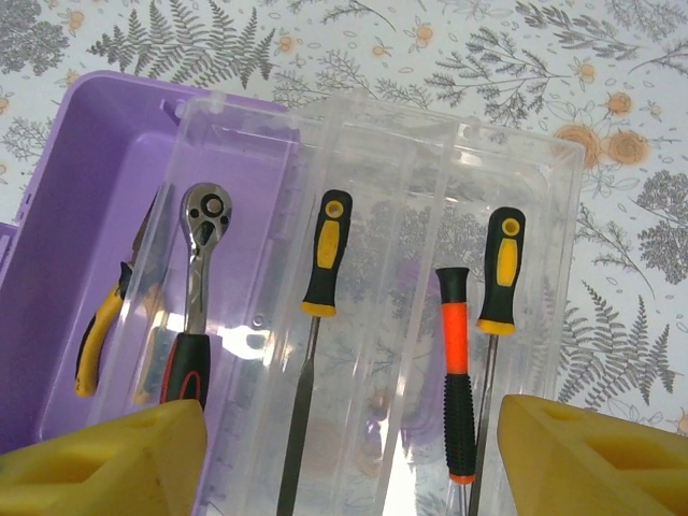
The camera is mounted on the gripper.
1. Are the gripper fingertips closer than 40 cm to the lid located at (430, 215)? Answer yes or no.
Yes.
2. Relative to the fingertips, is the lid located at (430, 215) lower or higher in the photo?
Higher.
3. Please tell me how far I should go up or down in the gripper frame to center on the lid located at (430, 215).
Down by 3.6 cm.
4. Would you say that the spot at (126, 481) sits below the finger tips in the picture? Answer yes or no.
Yes.
